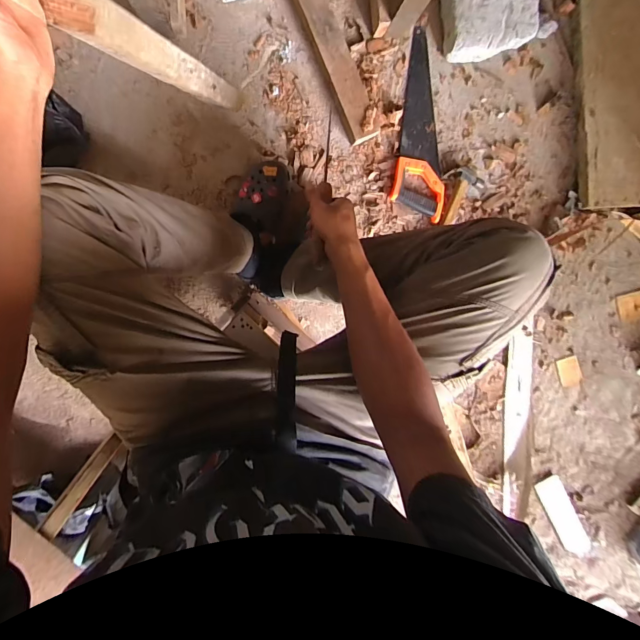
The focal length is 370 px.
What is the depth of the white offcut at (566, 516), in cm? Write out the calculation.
Opposite edges: (544, 478), (584, 557)
Real span: about 21.3 cm
Span in the image = sqrt((584 - 544)^2 + (557 - 478)^2) = 89 px
Depth = focal length * real span / span in the image = 370 * 21.3 / 89 = 88.6 cm
